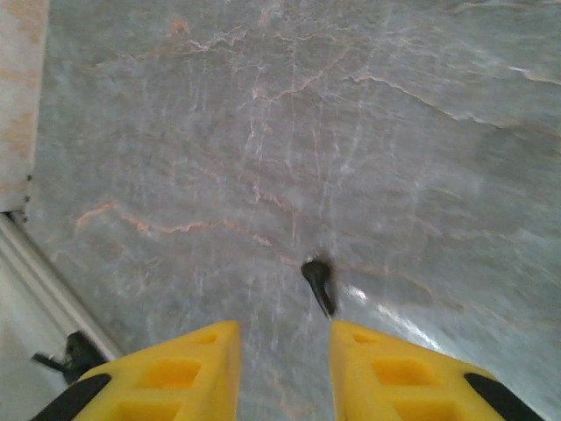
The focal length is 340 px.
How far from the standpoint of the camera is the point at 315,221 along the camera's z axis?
0.187 m

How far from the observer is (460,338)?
15.5cm

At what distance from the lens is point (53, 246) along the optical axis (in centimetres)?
36.4

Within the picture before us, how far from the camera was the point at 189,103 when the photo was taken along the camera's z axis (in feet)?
0.744

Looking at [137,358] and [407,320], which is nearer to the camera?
[137,358]

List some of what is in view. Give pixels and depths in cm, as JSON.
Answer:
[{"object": "earbud", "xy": [316, 283], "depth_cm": 18.3}, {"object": "pale rail", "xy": [36, 264], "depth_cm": 39.8}]

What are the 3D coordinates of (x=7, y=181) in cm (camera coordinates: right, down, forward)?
(-35.5, -3.4, 43.6)

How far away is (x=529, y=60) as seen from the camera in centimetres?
12.9

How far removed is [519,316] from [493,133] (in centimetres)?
7.6

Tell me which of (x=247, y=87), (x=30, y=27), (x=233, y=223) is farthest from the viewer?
(x=30, y=27)

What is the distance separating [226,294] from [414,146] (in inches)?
5.96

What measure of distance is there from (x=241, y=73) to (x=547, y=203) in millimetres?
164

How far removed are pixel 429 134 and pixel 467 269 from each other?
2.43 inches

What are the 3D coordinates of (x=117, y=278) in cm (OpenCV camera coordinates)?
(-14.8, 6.3, 30.3)

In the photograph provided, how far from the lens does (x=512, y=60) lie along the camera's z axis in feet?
0.430

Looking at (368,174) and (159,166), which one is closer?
(368,174)

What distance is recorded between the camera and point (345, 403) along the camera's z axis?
2.85 inches

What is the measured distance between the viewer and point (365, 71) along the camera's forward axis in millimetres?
162
